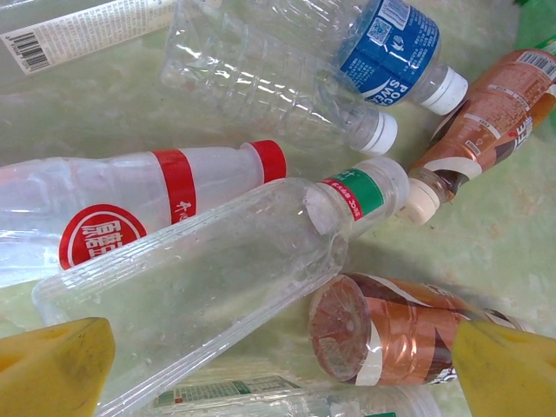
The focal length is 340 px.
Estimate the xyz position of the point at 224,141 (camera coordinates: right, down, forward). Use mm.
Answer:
(-35, -44, 225)

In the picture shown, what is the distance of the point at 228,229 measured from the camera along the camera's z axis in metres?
0.151

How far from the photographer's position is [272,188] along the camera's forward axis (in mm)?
173

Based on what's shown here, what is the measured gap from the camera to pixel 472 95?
0.251m

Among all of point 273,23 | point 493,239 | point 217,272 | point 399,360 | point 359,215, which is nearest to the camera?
point 217,272

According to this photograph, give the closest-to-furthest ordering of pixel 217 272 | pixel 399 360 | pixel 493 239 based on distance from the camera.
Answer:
1. pixel 217 272
2. pixel 399 360
3. pixel 493 239

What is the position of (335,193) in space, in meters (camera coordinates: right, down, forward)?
(0.033, -0.008, 0.194)

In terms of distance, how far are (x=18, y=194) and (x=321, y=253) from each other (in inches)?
5.20

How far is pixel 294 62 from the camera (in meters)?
0.195

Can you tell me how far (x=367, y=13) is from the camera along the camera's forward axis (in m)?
0.212

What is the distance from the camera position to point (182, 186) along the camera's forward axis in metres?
0.167

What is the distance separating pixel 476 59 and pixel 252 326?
0.327 metres

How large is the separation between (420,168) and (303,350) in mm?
147

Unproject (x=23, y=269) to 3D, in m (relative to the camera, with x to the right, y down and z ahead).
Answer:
(-0.106, 0.026, 0.141)

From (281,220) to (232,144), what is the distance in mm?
85

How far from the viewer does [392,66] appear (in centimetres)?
21.7

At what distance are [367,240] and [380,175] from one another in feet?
0.180

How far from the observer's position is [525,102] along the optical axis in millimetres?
238

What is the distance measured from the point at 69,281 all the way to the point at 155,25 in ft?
0.537

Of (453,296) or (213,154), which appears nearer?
(213,154)

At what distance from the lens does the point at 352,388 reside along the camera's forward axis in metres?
0.199

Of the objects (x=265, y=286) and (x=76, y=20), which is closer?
(x=265, y=286)

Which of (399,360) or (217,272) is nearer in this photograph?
(217,272)
